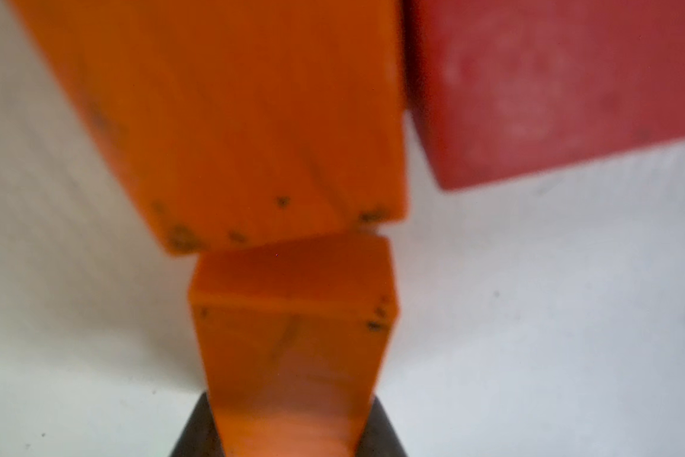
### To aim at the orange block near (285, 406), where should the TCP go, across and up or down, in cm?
Left 0.1cm, up 2.5cm.

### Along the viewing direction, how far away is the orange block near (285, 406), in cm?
About 7.0cm.

